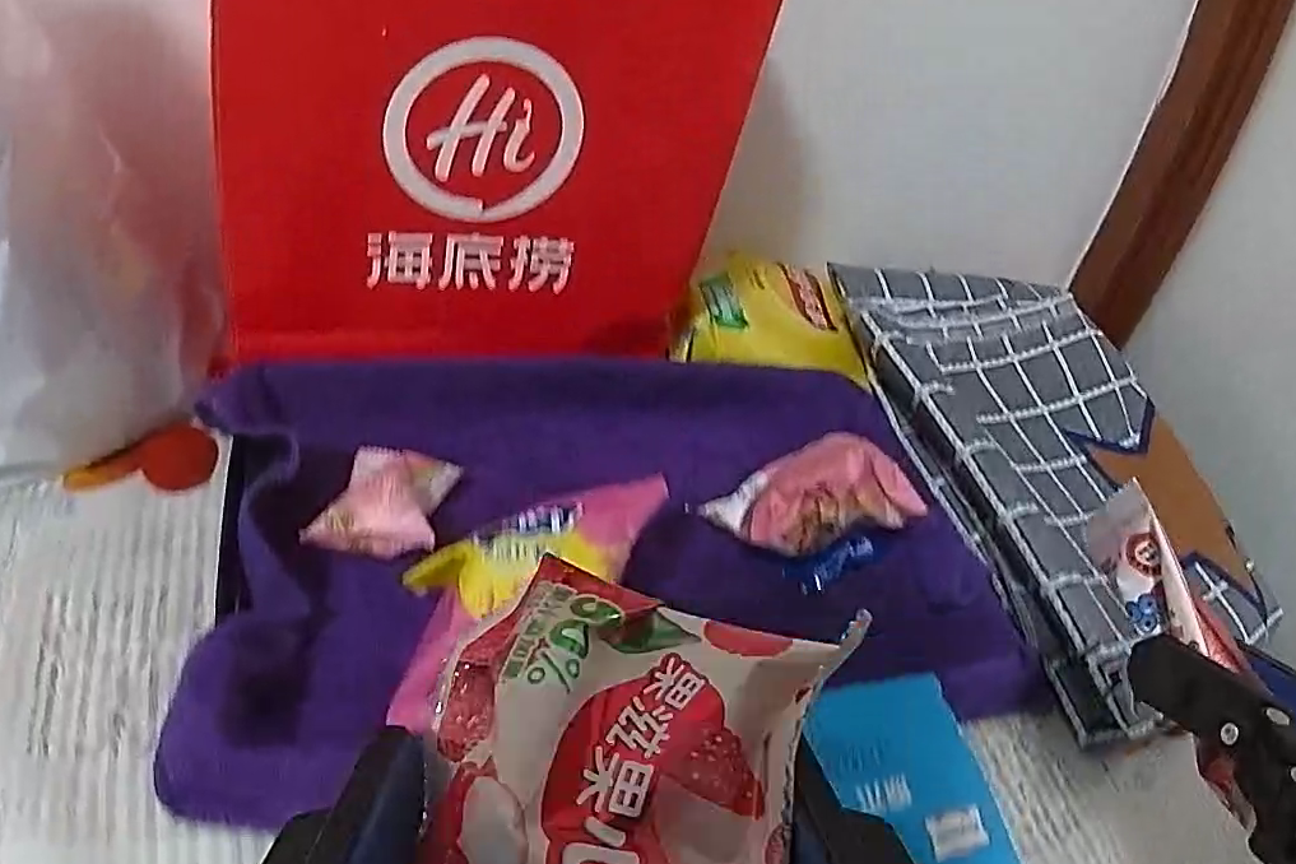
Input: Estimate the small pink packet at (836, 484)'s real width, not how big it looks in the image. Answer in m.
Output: approx. 0.042m
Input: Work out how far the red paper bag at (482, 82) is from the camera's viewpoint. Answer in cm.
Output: approx. 27.3cm
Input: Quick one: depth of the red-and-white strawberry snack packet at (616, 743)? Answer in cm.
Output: approx. 10.3cm
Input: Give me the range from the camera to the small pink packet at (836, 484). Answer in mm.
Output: approx. 309mm
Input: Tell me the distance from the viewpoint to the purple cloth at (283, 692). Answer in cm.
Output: approx. 26.8cm
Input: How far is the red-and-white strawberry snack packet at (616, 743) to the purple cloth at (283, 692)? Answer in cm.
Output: approx. 20.2cm
